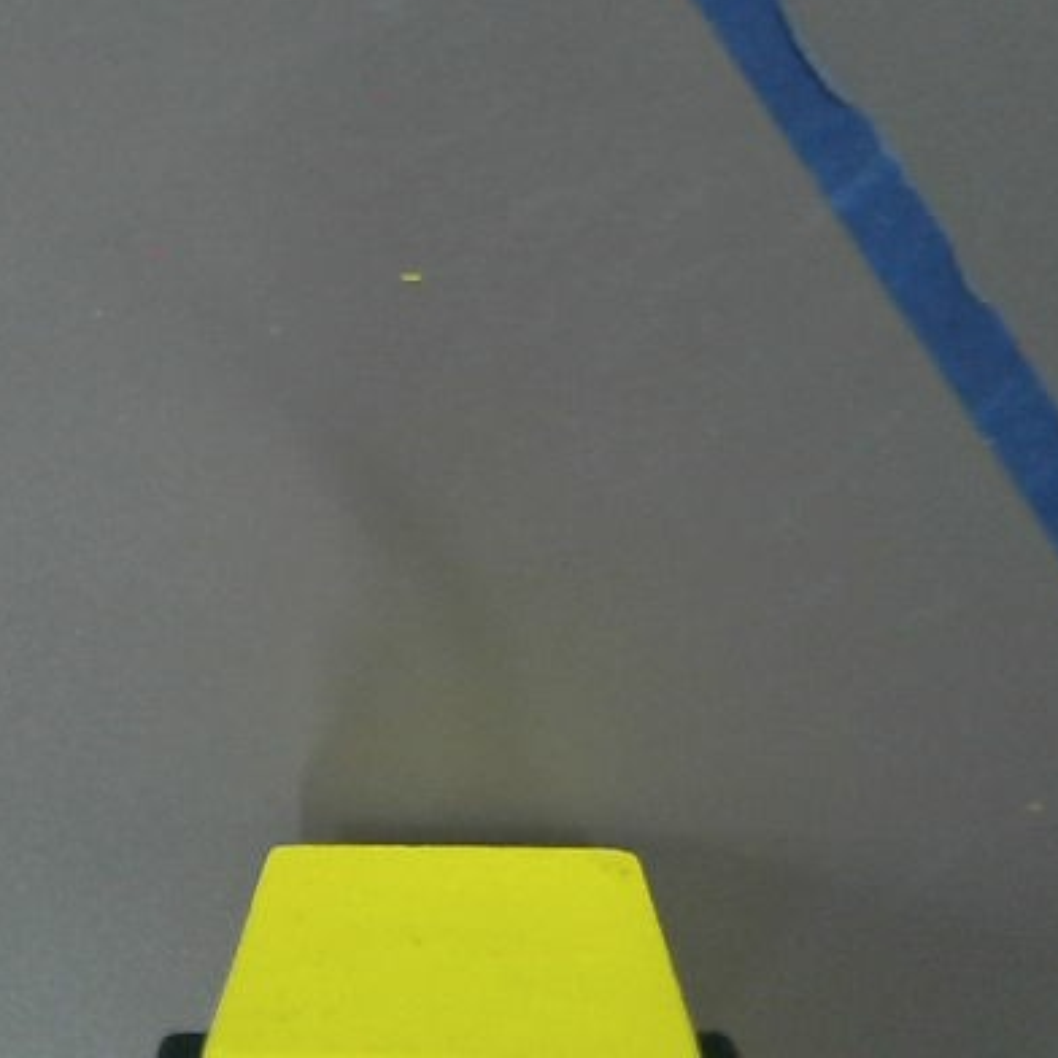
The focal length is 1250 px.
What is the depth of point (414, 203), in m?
0.175
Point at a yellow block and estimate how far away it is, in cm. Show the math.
Location: (384, 951)
Edges: (238, 952), (665, 952)
Size in pixels = 665 - 238 = 427 px
Real size ≈ 5.0 cm
Distance from the camera = focal length · real size / size in pixels = 1250 · 5.0 / 427 = 14.6 cm
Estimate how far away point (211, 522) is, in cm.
18.3
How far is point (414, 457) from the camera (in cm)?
17.9
